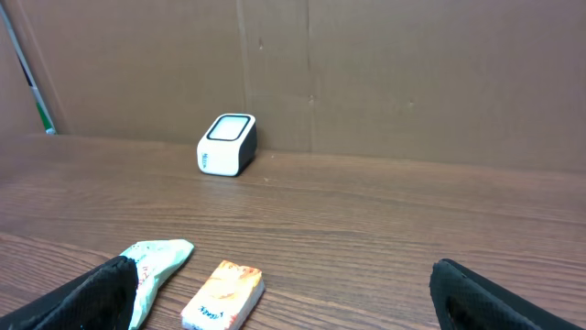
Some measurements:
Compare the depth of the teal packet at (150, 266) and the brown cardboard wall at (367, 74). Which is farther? The brown cardboard wall.
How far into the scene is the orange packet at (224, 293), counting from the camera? 287 mm.
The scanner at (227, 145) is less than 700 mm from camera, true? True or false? True.
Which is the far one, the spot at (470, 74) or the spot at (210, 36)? The spot at (210, 36).
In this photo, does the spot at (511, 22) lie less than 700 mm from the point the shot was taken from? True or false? True.
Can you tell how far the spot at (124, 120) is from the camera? 811 mm.
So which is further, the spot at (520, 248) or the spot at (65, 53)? The spot at (65, 53).
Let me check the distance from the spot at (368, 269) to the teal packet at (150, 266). 243 mm.
